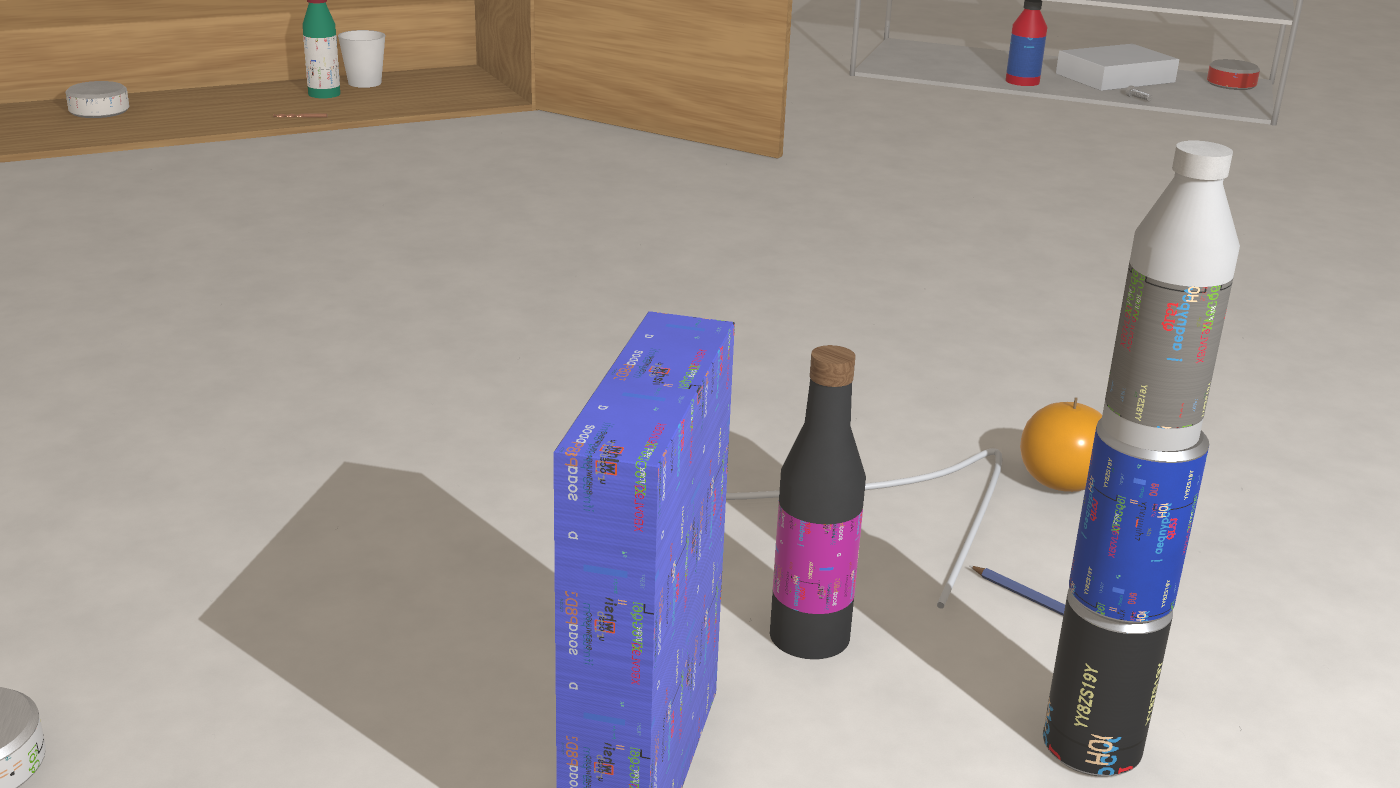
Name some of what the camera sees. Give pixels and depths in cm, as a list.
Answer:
- bottle [819,518]: 102.2 cm

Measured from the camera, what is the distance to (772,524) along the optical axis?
1.241 meters

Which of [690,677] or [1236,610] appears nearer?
[690,677]

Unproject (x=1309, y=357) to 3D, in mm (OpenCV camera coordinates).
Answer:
(654, -39, 1586)

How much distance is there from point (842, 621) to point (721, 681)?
0.324ft

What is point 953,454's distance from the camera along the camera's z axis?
1.363 meters

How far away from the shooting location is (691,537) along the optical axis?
86.1cm

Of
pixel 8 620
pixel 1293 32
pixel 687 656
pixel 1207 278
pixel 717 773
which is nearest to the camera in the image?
pixel 1207 278

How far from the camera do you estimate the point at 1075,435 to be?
4.150 feet

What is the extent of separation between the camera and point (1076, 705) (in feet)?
3.130

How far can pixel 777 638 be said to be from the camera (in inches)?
42.69

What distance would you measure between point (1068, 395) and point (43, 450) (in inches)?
38.10

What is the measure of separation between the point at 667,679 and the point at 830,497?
0.723 ft

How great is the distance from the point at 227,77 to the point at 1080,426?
1.621 meters

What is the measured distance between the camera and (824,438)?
1.009m

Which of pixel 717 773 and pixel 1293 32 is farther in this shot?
pixel 1293 32

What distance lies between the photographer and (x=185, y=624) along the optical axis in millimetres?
1086

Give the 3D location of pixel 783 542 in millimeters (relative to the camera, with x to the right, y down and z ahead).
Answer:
(59, 105, 1048)
